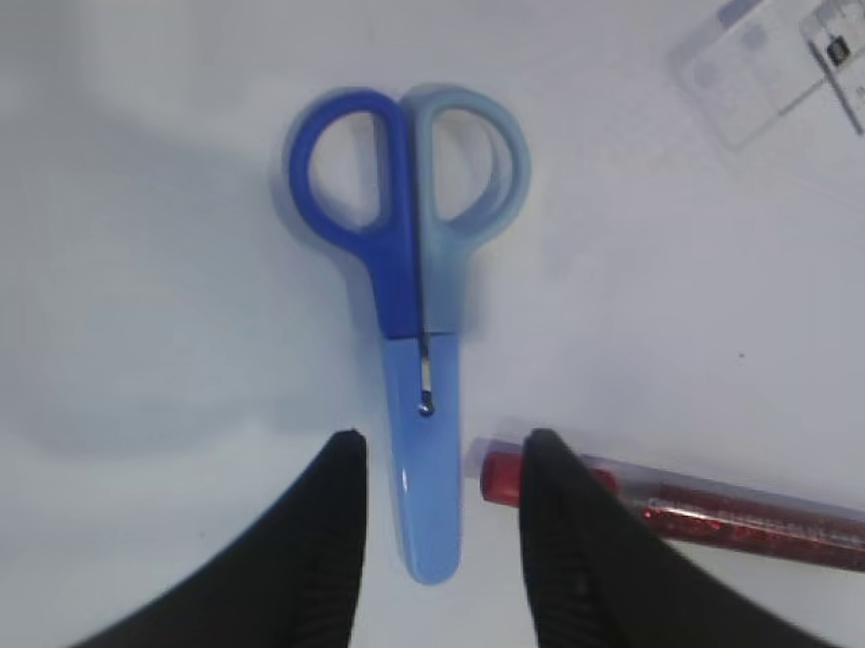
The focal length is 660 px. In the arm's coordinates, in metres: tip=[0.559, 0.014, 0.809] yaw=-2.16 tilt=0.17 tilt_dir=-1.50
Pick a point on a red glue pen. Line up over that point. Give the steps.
Red glue pen: at (689, 509)
Spot straight below the gripper: (422, 390)
Error right in the image ≈ 0.070 m
Error up in the image ≈ -0.036 m
Image right, in the arm's axes = (cos(yaw), sin(yaw)) = (cos(-2.16), sin(-2.16)) = (-0.556, -0.831)
Image up, in the arm's axes = (-sin(yaw), cos(yaw)) = (0.831, -0.556)
Move = error right × image right + error up × image up = 0.070 × (-0.556, -0.831) + (-0.036) × (0.831, -0.556) = (-0.069, -0.038) m
Target = tip + move = (0.559, 0.014) + (-0.069, -0.038) = (0.490, -0.024) m
Length of the move = √((-0.069)² + (-0.038)²) = 0.079 m
Lined up already (within 0.02 m)? 0.079 ≥ 0.02, so no
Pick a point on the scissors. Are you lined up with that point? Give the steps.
Scissors: at (415, 253)
Spot straight below the gripper: (422, 390)
Error right in the image ≈ -0.001 m
Error up in the image ≈ 0.033 m
Image right, in the arm's axes = (cos(yaw), sin(yaw)) = (cos(-2.16), sin(-2.16)) = (-0.556, -0.831)
Image up, in the arm's axes = (-sin(yaw), cos(yaw)) = (0.831, -0.556)
Move = error right × image right + error up × image up = -0.001 × (-0.556, -0.831) + 0.033 × (0.831, -0.556) = (0.028, -0.018) m
Target = tip + move = (0.559, 0.014) + (0.028, -0.018) = (0.587, -0.004) m
Length of the move = √(0.028² + (-0.018)²) = 0.033 m
Lined up (within 0.02 m)? 0.033 ≥ 0.02, so no
